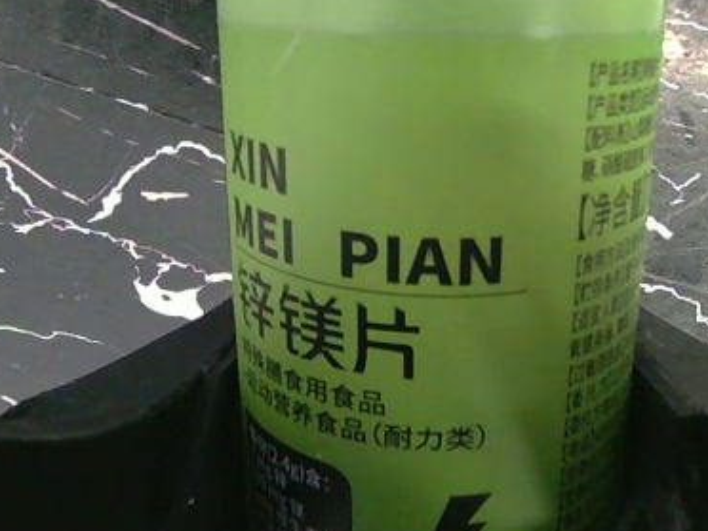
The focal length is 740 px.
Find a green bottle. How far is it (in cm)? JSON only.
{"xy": [440, 12], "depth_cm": 6.3}
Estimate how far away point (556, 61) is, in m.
0.066
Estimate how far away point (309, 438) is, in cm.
7.7
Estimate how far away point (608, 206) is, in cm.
7.4
